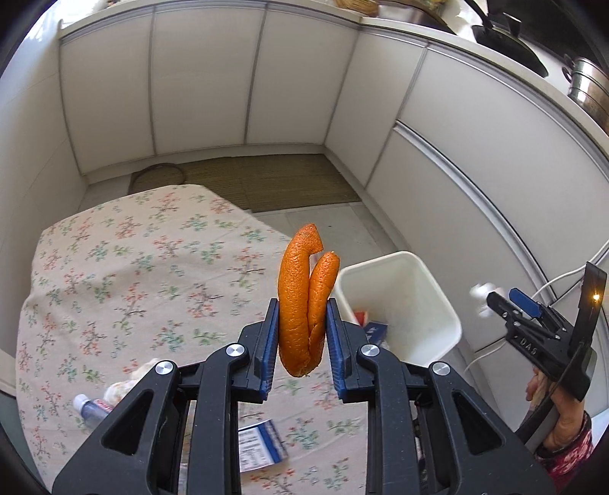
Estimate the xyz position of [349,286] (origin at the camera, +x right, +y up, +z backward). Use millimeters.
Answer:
(86, -71, -440)

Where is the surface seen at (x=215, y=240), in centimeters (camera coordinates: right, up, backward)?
(-15.3, 1.4, -38.4)

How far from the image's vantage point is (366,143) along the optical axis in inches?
33.29

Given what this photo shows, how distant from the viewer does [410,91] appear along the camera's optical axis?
0.578 meters

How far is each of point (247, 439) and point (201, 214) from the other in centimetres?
38.5

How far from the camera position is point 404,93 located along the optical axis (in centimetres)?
60.4

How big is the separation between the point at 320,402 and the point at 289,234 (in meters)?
0.599

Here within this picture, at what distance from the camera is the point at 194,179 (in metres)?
0.872

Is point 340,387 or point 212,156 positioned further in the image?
point 212,156

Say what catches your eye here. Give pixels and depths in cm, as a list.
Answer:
- printed leaflet [259,444]: 19.8 cm
- floral tablecloth [126,267]: 30.0 cm
- white bin [438,289]: 42.8 cm

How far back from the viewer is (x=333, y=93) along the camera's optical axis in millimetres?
897

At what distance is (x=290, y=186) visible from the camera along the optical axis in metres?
0.967

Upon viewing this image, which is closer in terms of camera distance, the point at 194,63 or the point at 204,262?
the point at 204,262

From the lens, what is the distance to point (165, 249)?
340mm

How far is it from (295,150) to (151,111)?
0.718m

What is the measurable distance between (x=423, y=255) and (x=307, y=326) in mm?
717

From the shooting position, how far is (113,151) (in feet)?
2.216

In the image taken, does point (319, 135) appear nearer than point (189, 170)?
No
